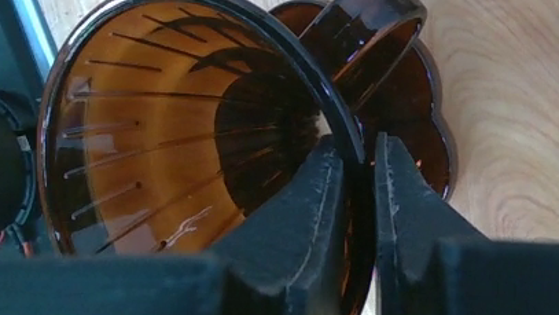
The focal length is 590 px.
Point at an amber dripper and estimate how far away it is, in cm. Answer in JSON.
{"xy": [201, 85], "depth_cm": 18.0}
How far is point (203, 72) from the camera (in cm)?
17.7
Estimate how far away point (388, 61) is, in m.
0.148
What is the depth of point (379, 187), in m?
0.105
